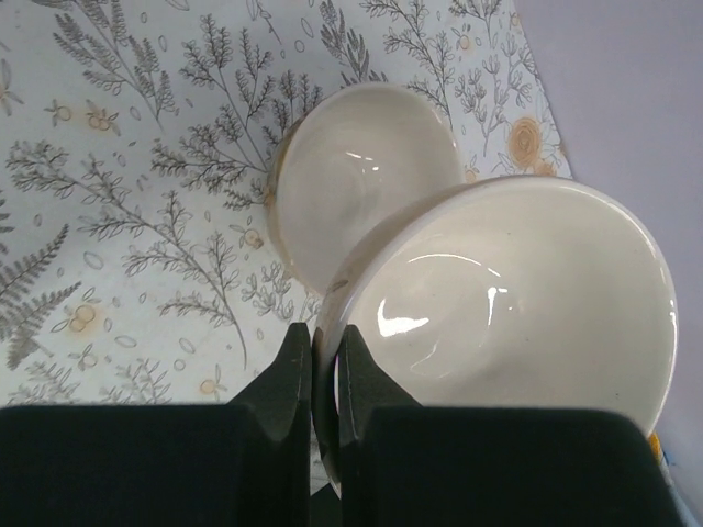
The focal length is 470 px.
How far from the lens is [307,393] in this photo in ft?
0.29

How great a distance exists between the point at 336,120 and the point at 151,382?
176 mm

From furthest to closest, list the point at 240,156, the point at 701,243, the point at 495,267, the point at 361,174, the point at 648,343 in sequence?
1. the point at 701,243
2. the point at 361,174
3. the point at 240,156
4. the point at 495,267
5. the point at 648,343

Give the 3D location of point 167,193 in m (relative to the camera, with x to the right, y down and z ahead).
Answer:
(-0.095, -0.036, 0.240)

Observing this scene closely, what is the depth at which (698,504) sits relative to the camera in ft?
2.23

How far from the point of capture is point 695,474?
62.6 centimetres

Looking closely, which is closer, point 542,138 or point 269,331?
point 269,331

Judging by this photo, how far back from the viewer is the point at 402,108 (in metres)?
0.28

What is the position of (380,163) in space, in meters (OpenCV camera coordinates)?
(0.017, -0.061, 0.289)

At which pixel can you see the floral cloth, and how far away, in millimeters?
[34,219], 210 millimeters

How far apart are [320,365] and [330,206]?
0.580 ft

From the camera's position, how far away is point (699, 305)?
0.43 meters

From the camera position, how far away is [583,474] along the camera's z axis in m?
0.03

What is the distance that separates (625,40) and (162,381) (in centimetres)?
35.7

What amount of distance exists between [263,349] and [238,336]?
0.061ft

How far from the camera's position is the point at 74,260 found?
22.2 centimetres

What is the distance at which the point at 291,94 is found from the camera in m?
0.27

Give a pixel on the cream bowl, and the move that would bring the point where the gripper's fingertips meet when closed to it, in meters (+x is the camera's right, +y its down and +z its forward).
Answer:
(517, 298), offset (0.071, -0.007, 0.035)

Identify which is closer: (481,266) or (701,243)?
(481,266)
